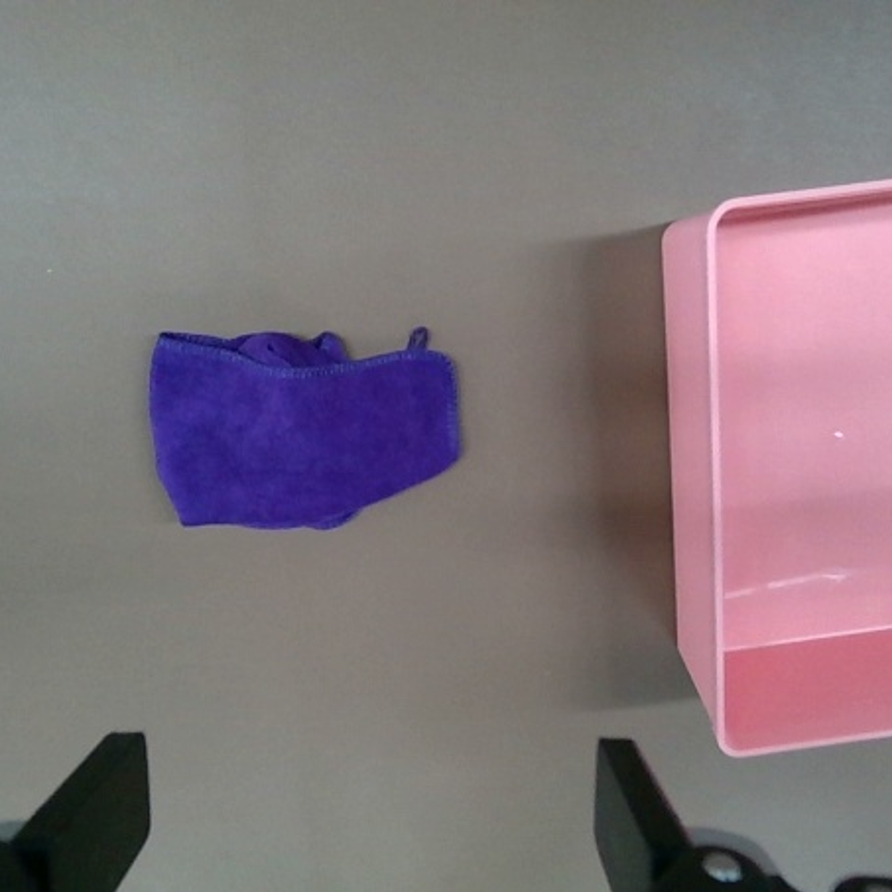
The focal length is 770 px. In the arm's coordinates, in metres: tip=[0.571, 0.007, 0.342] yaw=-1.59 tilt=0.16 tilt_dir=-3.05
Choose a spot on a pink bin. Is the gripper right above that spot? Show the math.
Pink bin: at (861, 329)
Spot straight below the gripper: (398, 430)
Gap right in the image ≈ 0.294 m
Gap up in the image ≈ 0.058 m
Image right, in the arm's axes = (cos(yaw), sin(yaw)) = (cos(-1.59), sin(-1.59)) = (-0.019, -1.000)
Image up, in the arm's axes = (-sin(yaw), cos(yaw)) = (1.000, -0.019)
Move = gap right × image right + gap up × image up = 0.294 × (-0.019, -1.000) + 0.058 × (1.000, -0.019) = (0.052, -0.295) m
Goal = tip + move = (0.571, 0.007) + (0.052, -0.295) = (0.623, -0.288) m
Length of the move = √(0.052² + (-0.295)²) = 0.300 m
Lined up (within 0.02 m)? 0.300 ≥ 0.02, so no
